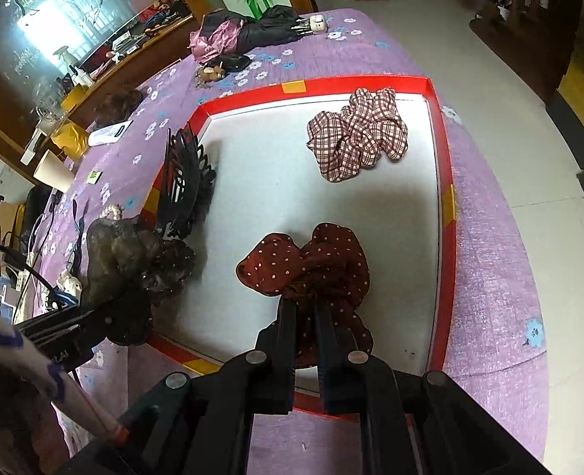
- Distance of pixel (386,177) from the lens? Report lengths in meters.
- approx. 0.179 m
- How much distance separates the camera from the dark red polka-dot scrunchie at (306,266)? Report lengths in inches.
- approx. 5.1 in
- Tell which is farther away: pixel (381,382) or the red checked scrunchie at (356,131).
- the red checked scrunchie at (356,131)
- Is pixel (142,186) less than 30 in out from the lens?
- yes
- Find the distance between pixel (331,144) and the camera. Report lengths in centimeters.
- approx. 16.9 cm
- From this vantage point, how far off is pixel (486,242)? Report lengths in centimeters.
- approx. 14.3 cm
